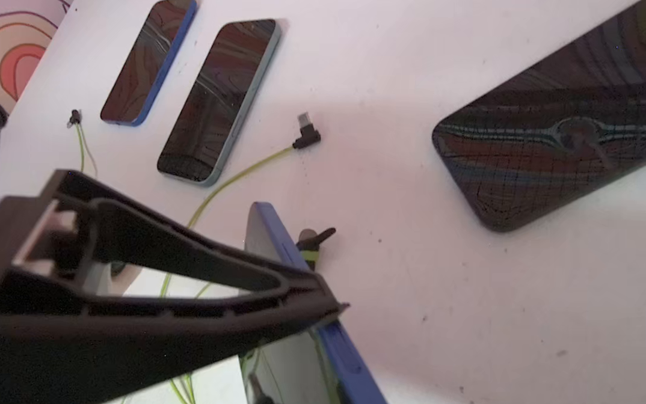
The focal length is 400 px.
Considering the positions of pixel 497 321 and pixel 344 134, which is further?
pixel 344 134

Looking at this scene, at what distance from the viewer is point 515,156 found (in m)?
0.225

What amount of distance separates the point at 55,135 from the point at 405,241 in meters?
0.439

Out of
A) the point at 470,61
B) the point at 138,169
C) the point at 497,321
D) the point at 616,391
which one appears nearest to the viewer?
the point at 616,391

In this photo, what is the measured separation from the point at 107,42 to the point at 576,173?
1.704 ft

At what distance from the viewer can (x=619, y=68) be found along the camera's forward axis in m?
0.223

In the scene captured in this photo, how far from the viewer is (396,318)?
219 millimetres

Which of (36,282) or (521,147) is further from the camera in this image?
(521,147)

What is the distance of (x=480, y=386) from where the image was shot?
192 mm

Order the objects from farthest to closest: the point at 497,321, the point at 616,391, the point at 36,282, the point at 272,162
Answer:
the point at 272,162 > the point at 497,321 > the point at 616,391 > the point at 36,282

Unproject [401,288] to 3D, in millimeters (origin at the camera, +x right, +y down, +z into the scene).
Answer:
(41, 44, 224)

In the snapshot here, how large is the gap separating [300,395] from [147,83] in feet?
1.235

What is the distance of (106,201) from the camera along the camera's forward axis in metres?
0.104

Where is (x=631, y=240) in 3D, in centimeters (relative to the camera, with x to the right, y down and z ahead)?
(13.4, 1.6, 19.5)

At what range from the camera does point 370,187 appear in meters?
0.257

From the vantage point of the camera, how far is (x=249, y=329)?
8.8 centimetres

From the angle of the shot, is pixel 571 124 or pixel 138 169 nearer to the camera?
pixel 571 124

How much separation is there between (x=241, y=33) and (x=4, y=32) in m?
0.469

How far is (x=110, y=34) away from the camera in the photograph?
0.498 meters

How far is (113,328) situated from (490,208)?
7.62 inches

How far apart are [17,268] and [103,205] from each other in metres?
0.040

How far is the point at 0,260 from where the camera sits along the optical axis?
0.216 feet

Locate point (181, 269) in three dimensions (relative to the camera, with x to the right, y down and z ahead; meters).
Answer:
(-0.042, 0.018, 0.113)
